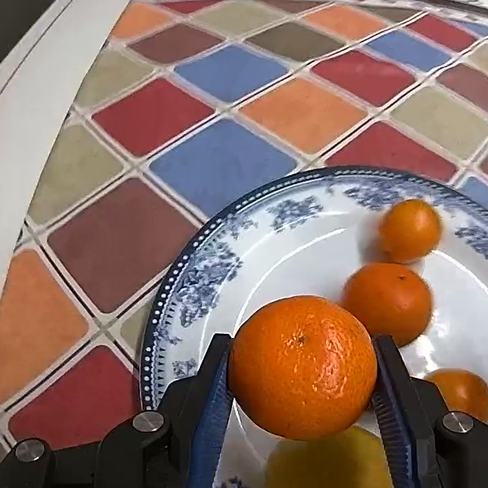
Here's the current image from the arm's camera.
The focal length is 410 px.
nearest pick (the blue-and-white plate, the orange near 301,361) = orange
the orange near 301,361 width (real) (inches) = 1.4
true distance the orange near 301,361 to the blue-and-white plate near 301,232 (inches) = 4.8
